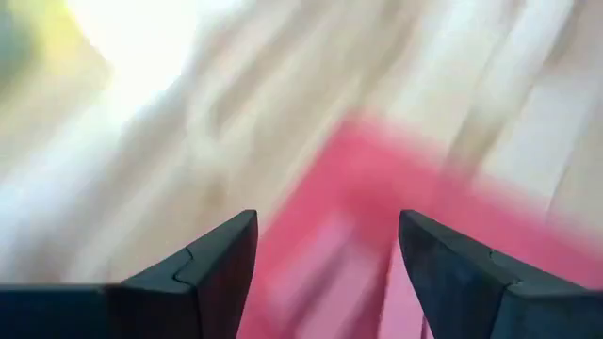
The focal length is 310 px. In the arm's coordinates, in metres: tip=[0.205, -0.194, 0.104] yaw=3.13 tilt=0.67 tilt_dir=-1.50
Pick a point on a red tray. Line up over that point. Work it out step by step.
Red tray: pixel (443, 197)
Going straight down, the gripper lands at: (329, 249)
Offset right in the picture ~ 0.085 m
Offset up in the picture ~ 0.037 m
Picture right, in the arm's axes = (cos(yaw), sin(yaw)) = (cos(3.13), sin(3.13)) = (-1.000, 0.012)
Picture up, in the arm's axes = (-sin(yaw), cos(yaw)) = (-0.012, -1.000)
Move = offset right * picture right + offset up * picture up = 0.085 * (-1.000, 0.012) + 0.037 * (-0.012, -1.000) = (-0.085, -0.036) m
New position = tip + move = (0.205, -0.194) + (-0.085, -0.036) = (0.120, -0.230) m
Length of the move = sqrt((-0.085)**2 + (-0.036)**2) = 0.092 m
Lined up before moving (within 0.02 m)? 0.092 >= 0.02, so no
